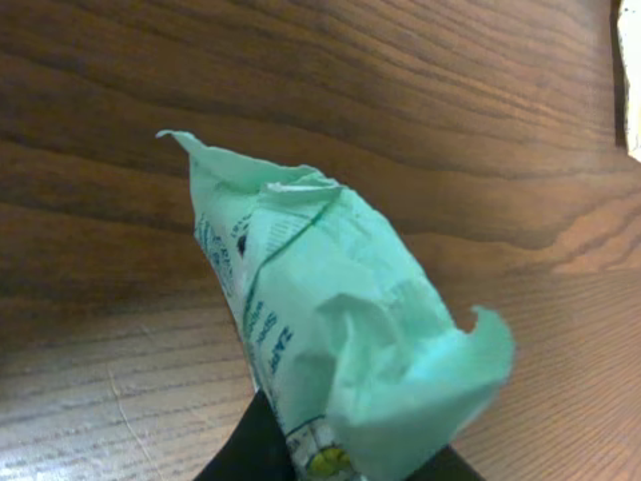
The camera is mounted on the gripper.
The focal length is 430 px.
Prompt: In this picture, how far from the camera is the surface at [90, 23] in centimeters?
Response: roughly 10.4 centimeters

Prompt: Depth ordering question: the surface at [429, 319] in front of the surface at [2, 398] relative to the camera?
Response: yes

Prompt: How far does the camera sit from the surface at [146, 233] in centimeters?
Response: roughly 11.4 centimeters

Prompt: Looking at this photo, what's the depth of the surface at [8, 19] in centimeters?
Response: roughly 9.5 centimeters

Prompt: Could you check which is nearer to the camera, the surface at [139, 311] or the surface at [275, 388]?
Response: the surface at [275, 388]

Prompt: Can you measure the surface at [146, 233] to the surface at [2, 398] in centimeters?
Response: roughly 4.9 centimeters

